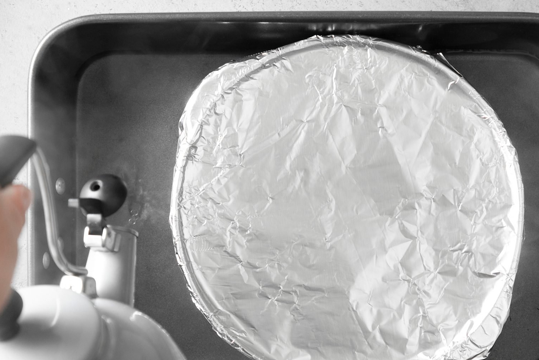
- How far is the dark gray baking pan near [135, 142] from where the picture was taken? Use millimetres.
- Around 441 mm.
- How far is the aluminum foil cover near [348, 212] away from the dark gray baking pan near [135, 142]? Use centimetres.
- Around 16.4 cm.
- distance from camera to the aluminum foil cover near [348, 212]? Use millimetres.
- Around 416 mm.
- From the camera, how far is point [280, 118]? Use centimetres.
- Around 42.2 cm.
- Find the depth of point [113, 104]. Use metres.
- Around 0.444 m.
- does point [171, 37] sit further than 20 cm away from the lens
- Yes.
